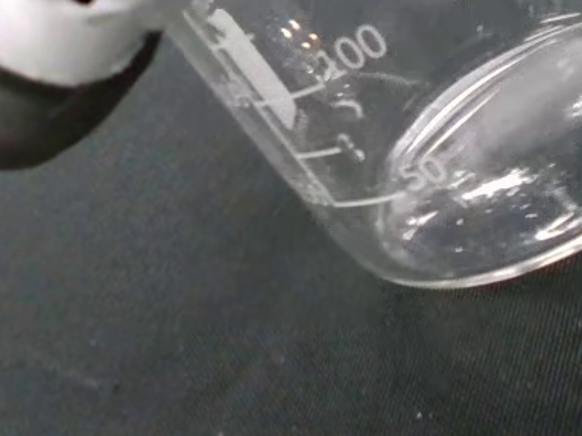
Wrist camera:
Judging by depth only, is the cloth seen at (177, 417) nearer to the viewer than the spot at (50, 183)? Answer: yes
Judging by depth only, is the spot at (96, 407) nearer to the viewer than the spot at (386, 379)? Answer: no
Judging by depth only, is the spot at (158, 160) nearer to the viewer than the spot at (272, 383)? Answer: no
Judging by depth only, is the spot at (462, 313) nearer to the viewer than the spot at (53, 221)? Answer: yes
